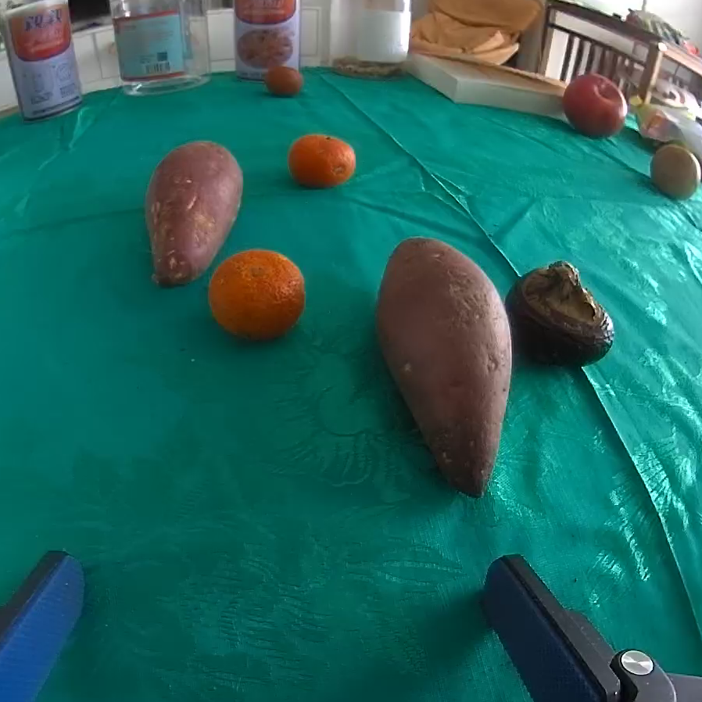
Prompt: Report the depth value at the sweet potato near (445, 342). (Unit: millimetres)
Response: Roughly 120mm from the viewpoint.

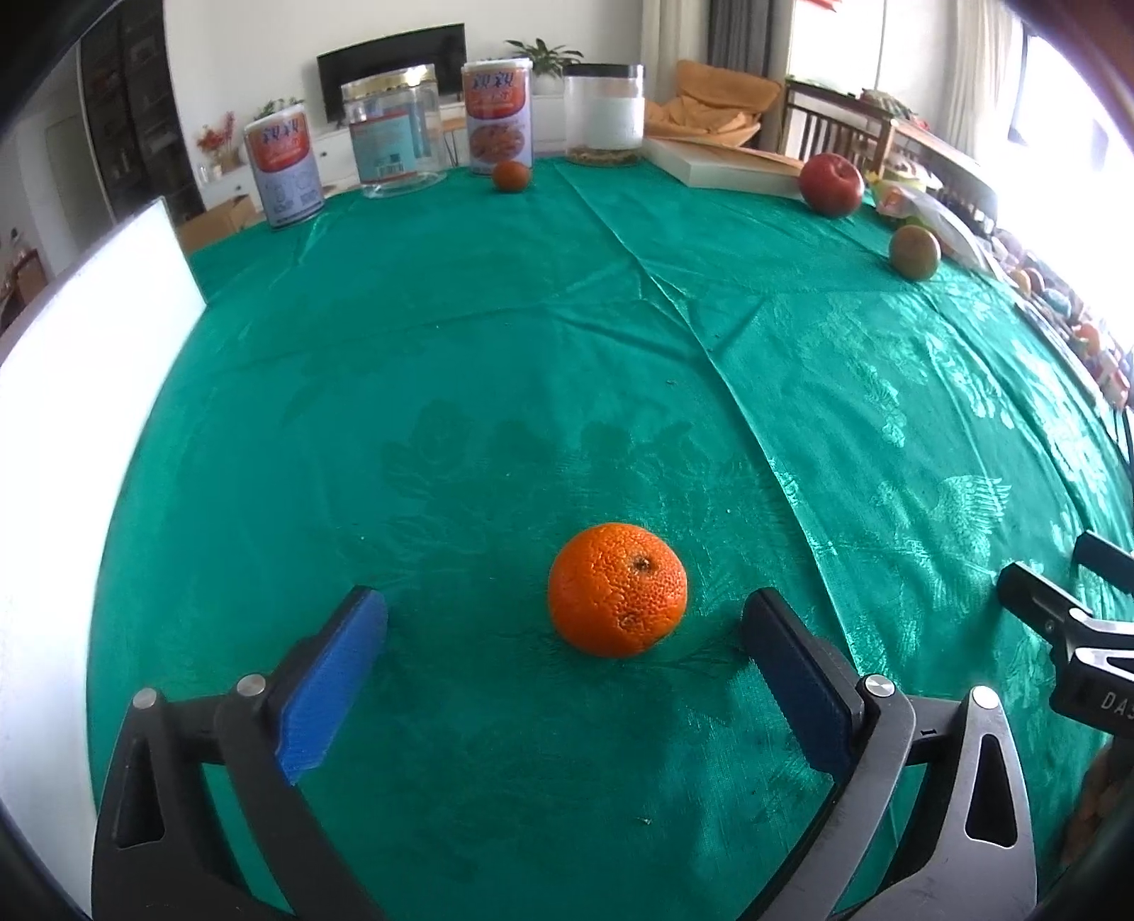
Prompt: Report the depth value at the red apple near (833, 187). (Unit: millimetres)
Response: Roughly 282mm from the viewpoint.

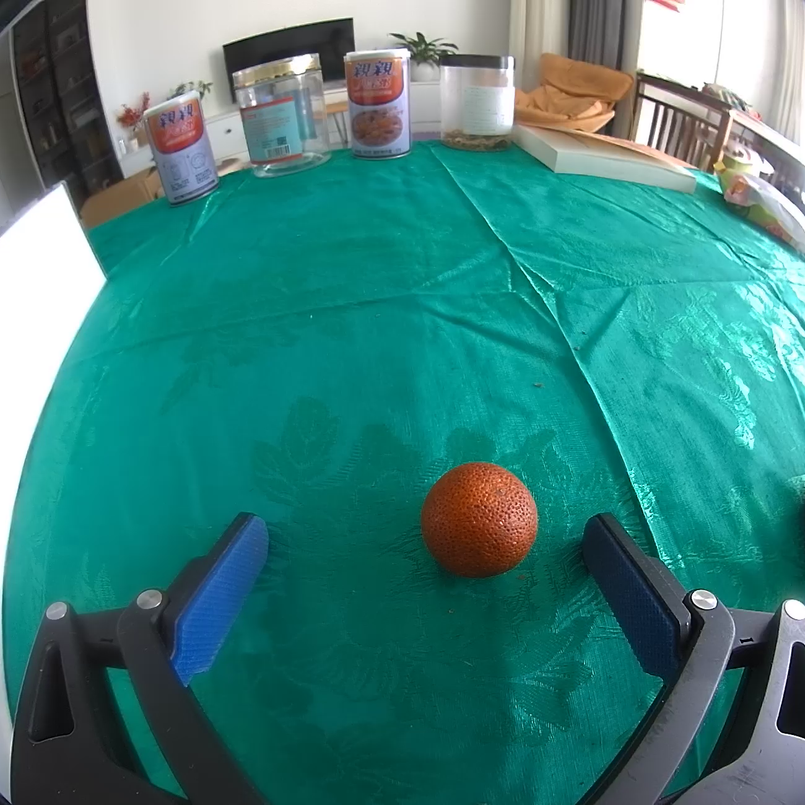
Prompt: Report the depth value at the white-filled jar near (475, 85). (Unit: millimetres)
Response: Roughly 285mm from the viewpoint.

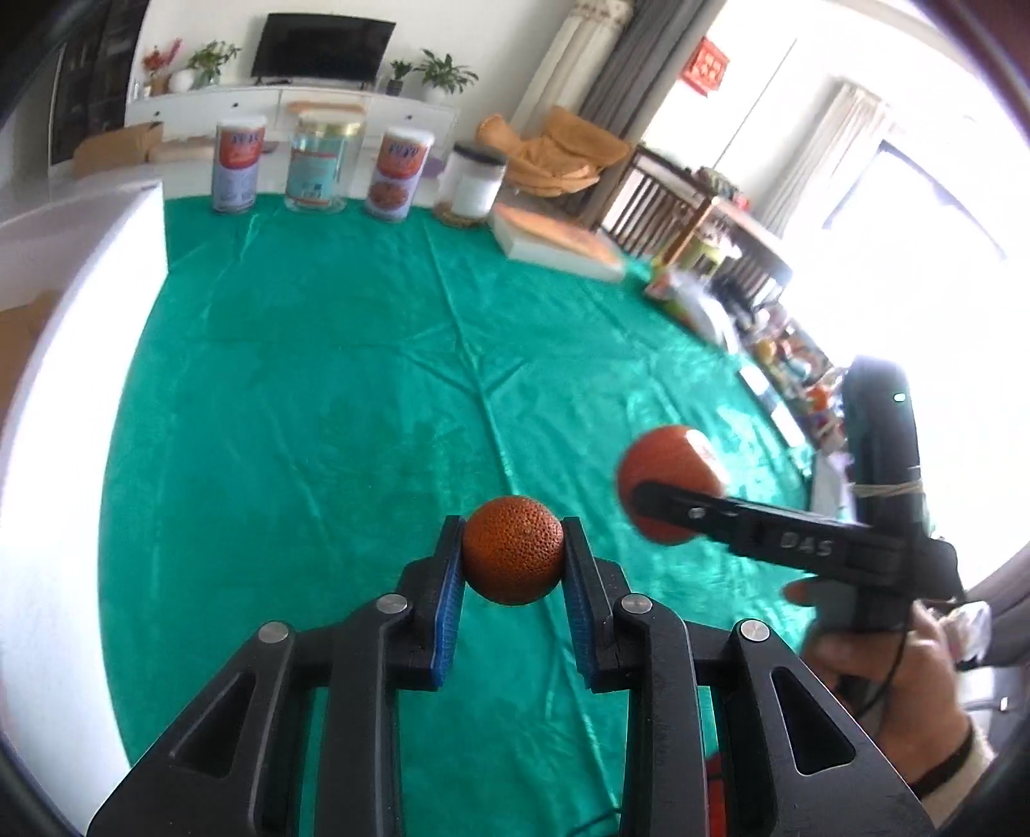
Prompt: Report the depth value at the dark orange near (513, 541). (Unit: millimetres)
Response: Roughly 101mm from the viewpoint.

